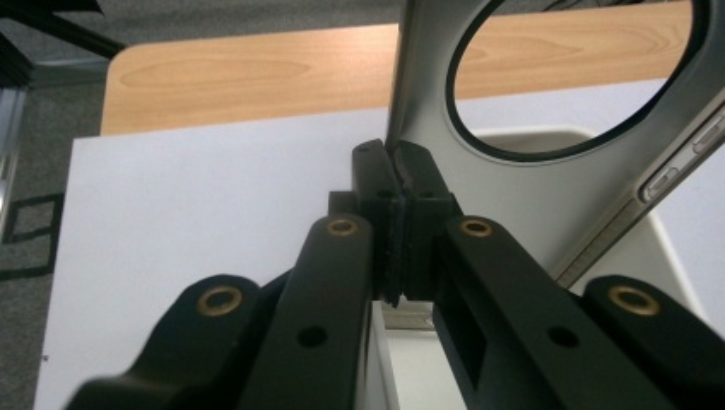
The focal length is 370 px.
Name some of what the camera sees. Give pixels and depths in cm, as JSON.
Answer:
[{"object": "grey metal plate", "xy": [599, 183], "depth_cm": 14.1}, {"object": "white table cover", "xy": [197, 212], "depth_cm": 20.9}]

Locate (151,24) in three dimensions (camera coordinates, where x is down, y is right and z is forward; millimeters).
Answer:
(-559, -653, 1137)

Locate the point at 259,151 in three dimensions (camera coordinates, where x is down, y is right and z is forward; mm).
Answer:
(-33, -64, 229)

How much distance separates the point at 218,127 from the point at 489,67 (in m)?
0.211

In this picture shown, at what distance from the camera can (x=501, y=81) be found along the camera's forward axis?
29.0 centimetres

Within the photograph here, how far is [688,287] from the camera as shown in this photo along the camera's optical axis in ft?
0.683

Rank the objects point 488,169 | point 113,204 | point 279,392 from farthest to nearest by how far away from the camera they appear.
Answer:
point 113,204 → point 488,169 → point 279,392

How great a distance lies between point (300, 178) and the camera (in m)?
0.222

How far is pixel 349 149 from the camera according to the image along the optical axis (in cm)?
23.3

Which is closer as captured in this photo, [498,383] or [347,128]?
[498,383]

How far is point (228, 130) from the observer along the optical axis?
0.234 metres

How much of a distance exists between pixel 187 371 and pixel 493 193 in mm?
125

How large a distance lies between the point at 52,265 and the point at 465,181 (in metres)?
1.048

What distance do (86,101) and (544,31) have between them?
3.874 ft

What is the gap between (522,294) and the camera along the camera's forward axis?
0.061 m

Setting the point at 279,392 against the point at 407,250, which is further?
the point at 407,250

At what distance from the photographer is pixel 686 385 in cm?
4.9

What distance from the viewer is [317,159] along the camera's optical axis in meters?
0.228
